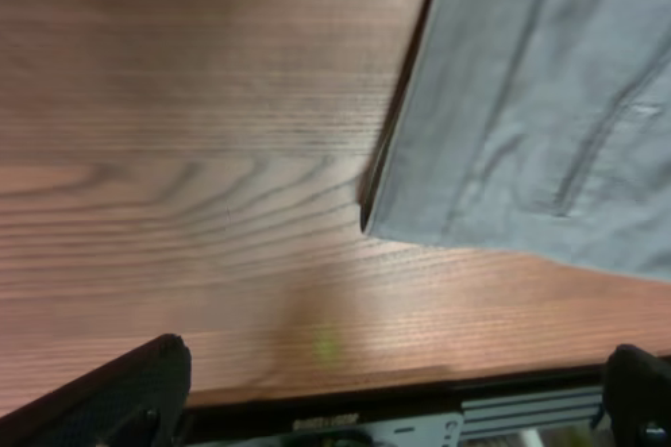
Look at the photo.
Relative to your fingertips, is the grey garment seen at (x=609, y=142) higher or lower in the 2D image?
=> Higher.
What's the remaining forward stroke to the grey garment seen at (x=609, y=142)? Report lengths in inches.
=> 5.9 inches.
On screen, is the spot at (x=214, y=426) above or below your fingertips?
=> Below.
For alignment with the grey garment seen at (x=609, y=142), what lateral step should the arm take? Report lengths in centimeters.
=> Right 11.0 centimeters.
